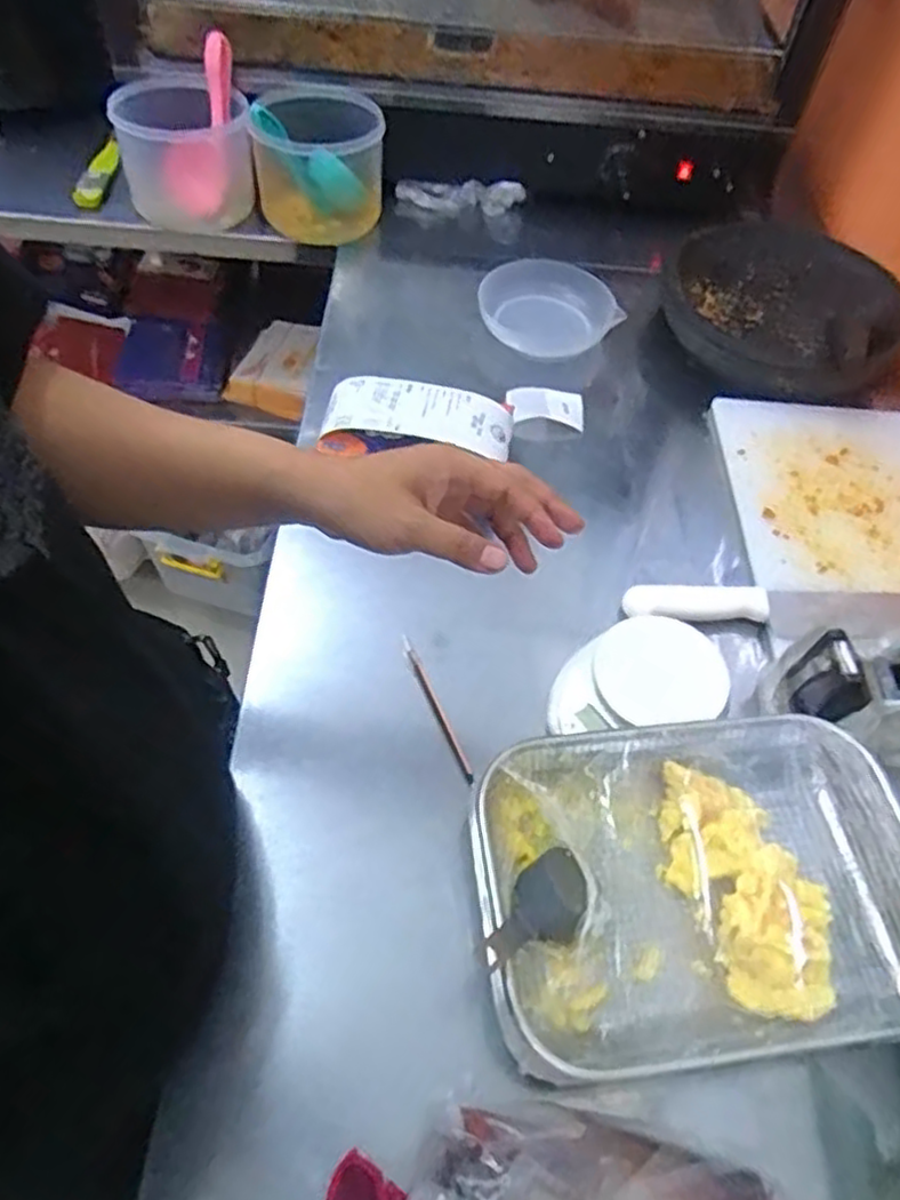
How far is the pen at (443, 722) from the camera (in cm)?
63.4
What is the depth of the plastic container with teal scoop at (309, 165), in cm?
103.5
